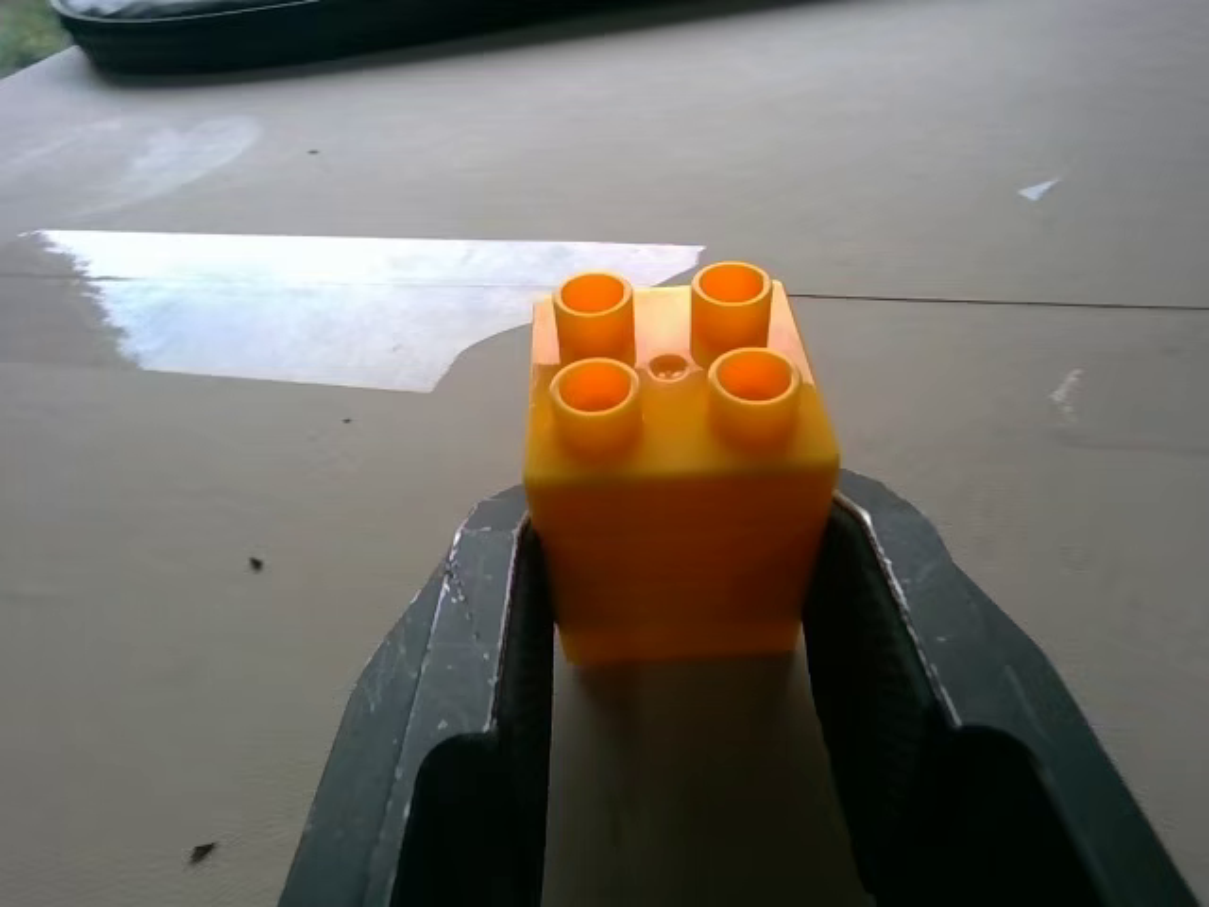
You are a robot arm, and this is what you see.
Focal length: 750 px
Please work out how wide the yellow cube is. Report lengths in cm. 3.1 centimetres
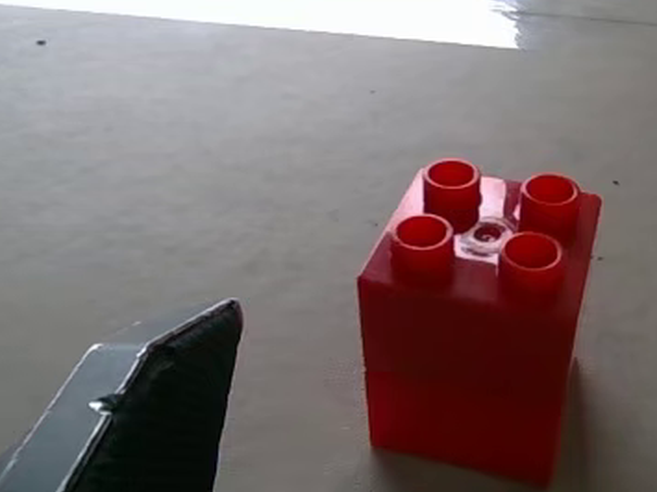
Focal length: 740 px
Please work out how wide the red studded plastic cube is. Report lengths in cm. 3.4 centimetres
